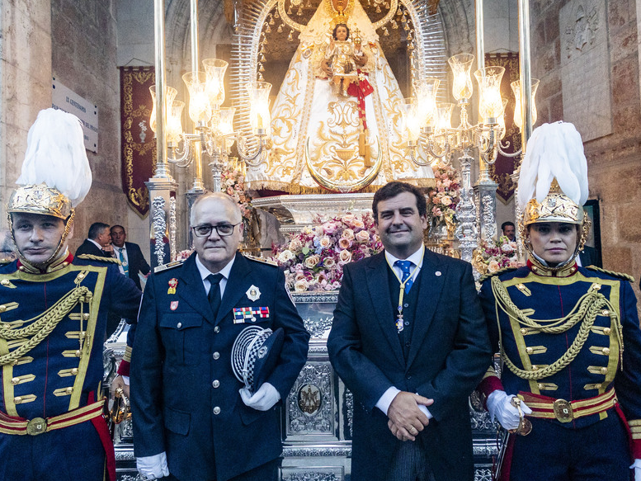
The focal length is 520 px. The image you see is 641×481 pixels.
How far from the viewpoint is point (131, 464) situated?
9.82ft

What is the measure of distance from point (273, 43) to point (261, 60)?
18.0 ft

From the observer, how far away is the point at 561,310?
1.93 metres

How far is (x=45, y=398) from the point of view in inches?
74.4

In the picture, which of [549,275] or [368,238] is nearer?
[549,275]

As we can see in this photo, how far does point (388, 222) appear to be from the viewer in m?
2.01

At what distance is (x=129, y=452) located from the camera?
9.90 feet

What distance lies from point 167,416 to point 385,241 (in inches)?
41.8

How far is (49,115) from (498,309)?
1.93 metres

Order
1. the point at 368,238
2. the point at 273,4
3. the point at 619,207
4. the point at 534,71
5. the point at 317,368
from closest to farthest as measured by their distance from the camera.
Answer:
1. the point at 317,368
2. the point at 368,238
3. the point at 273,4
4. the point at 619,207
5. the point at 534,71

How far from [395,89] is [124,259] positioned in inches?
152

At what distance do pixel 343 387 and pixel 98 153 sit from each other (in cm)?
549

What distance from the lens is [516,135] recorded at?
7.46 meters

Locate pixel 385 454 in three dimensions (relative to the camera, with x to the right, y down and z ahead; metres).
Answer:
(0.24, 0.79, 1.97)

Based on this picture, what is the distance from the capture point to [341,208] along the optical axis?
4.35m

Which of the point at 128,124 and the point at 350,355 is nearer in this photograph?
the point at 350,355

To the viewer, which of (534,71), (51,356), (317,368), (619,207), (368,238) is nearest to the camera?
(51,356)

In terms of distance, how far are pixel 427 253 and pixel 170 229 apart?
2123mm

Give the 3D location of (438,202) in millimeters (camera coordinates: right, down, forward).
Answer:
(963, -313, 4239)

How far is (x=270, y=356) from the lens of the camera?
2.00 meters

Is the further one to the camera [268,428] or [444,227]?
[444,227]

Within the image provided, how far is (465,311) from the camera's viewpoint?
200 centimetres

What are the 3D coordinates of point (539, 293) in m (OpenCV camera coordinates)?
(0.83, 0.20, 1.97)
